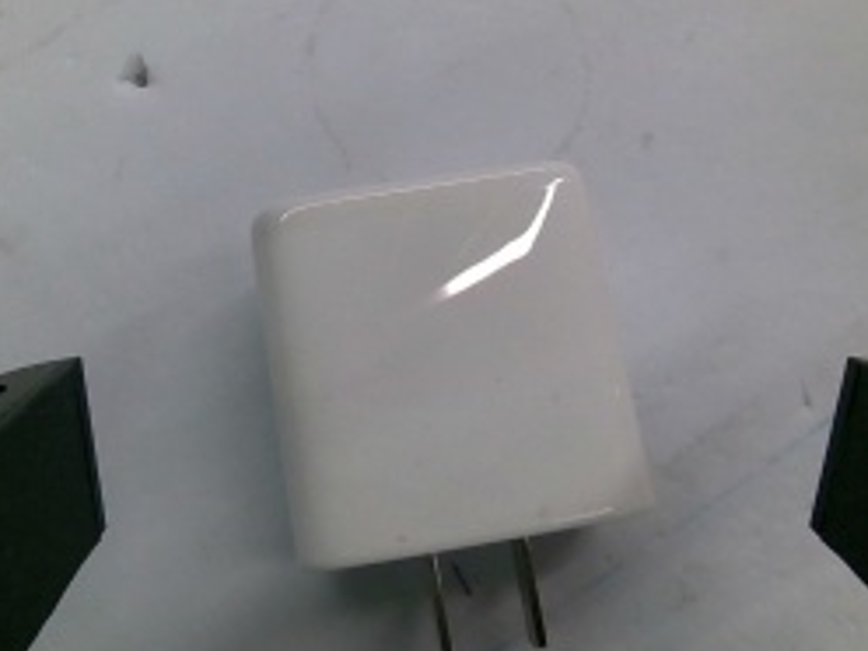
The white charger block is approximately 0.043 meters in width.
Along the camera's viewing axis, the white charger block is 0.094 meters out.
